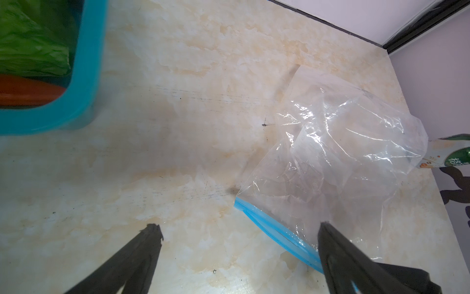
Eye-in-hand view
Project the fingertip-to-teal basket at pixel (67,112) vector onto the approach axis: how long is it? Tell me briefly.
Looks like 1.4 inches.

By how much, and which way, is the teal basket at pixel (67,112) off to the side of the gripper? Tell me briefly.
About 4.0 inches left.

